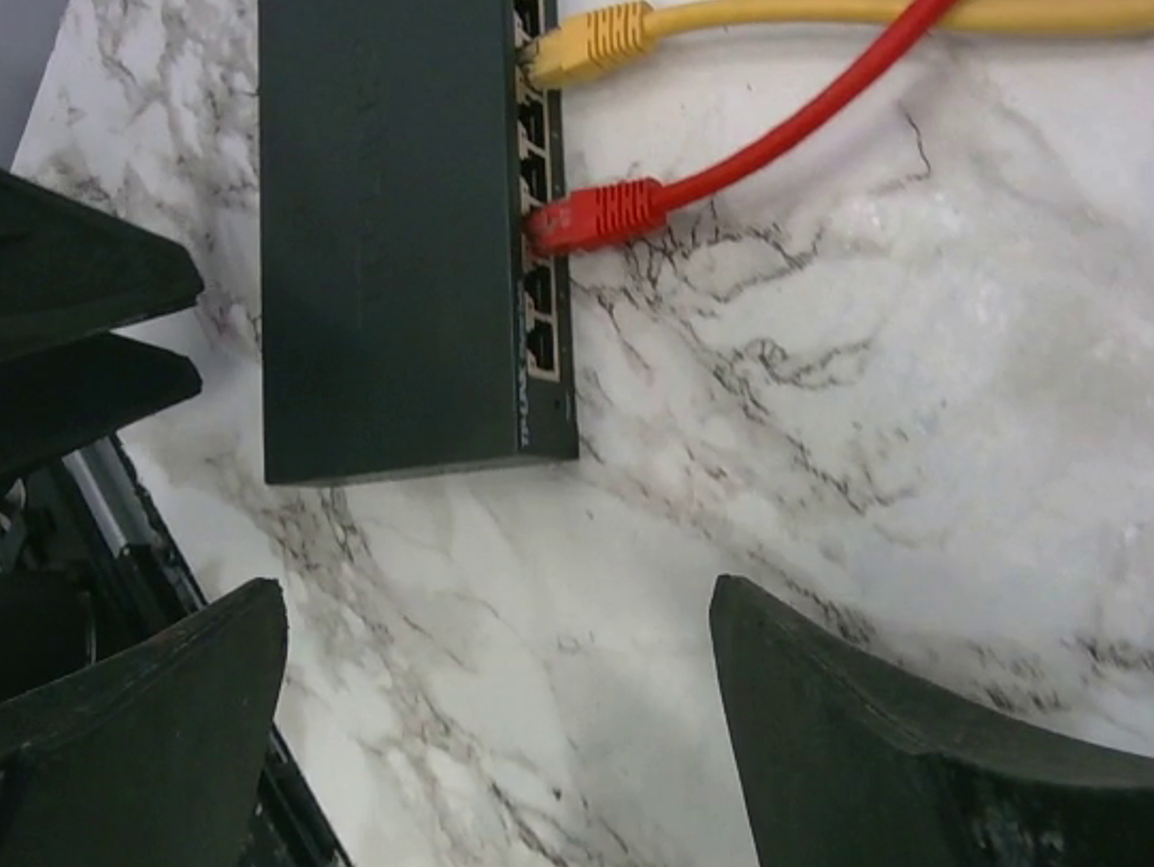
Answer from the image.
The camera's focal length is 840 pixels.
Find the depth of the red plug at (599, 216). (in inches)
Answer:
8 in.
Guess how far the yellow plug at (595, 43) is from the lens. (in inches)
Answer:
8 in.
